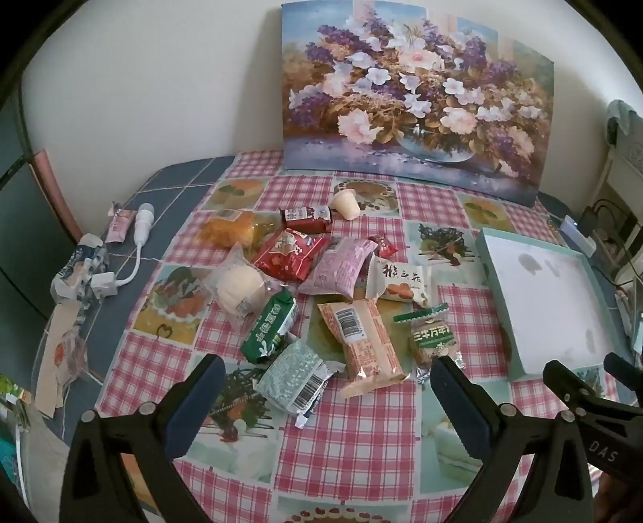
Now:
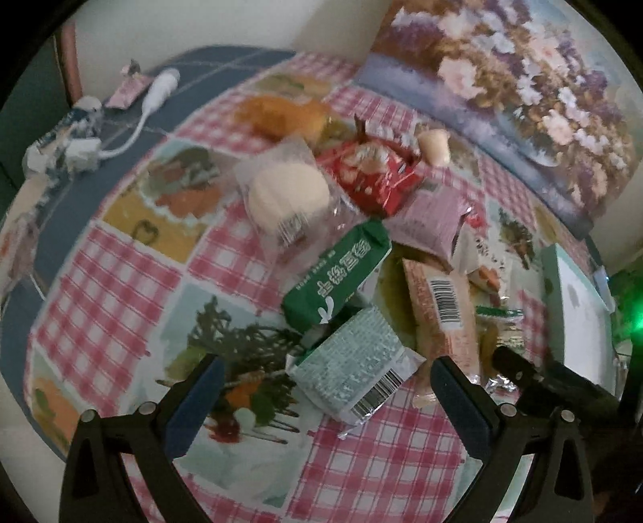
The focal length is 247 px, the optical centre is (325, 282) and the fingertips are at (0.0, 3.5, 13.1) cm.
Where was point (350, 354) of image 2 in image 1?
[285, 370]
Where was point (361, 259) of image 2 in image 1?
[277, 315]
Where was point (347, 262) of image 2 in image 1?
[269, 319]
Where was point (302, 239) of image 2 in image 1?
[251, 314]
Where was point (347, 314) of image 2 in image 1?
[282, 348]
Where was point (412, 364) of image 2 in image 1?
[331, 369]
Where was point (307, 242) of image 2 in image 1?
[254, 314]
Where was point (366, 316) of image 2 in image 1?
[292, 347]
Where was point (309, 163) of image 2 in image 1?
[245, 265]
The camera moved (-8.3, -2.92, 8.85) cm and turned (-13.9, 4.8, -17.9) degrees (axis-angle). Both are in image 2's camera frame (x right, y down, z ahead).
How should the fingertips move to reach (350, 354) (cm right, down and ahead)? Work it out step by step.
In image 1: (285, 370)
Lens distortion: small
Corrected for the turn = (285, 370) rotated by (13.9, -4.8, 17.9) degrees = (251, 290)
Parallax in x = 251 - 350 = -99 px
Pixels from centre = 251 - 325 = -74 px
Depth = (focal length * move right - pixels from centre * move ahead) / parallax = (247 * (-8.3) - (-74) * 8.85) / (-99) = (-2050.1 - (-654.9)) / (-99) = -1395.2 / (-99) = 14.1 cm
Right of the camera = (x - centre x) * depth / focal length = (350 - 325) * 14.1 / 247 = 1.4 cm
Down from the camera = (y - centre y) * depth / focal length = (354 - 282) * 14.1 / 247 = 4.1 cm
Offset = (right, down, depth) - fingertips = (1.4, 4.1, 14.1) - (0.0, 3.5, 13.1) = (1.4, 0.6, 1.0) cm
Is that point where the fingertips would close? maybe
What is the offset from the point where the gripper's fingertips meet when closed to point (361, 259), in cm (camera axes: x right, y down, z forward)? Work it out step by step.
In image 1: (277, 315)
Lens distortion: small
Corrected for the turn = (277, 315) rotated by (13.9, -4.8, 17.9) degrees = (256, 236)
Parallax in x = 256 - 361 = -105 px
Pixels from centre = 256 - 325 = -69 px
Depth = (focal length * move right - pixels from centre * move ahead) / parallax = (247 * (-8.3) - (-69) * 8.85) / (-105) = (-2050.1 - (-610.65)) / (-105) = -1439.45 / (-105) = 13.7 cm
Right of the camera = (x - centre x) * depth / focal length = (361 - 325) * 13.7 / 247 = 2.0 cm
Down from the camera = (y - centre y) * depth / focal length = (259 - 282) * 13.7 / 247 = -1.3 cm
Offset = (right, down, depth) - fingertips = (2.0, -1.3, 13.7) - (0.0, 3.5, 13.1) = (2.0, -4.8, 0.6) cm
Is that point where the fingertips would close? no
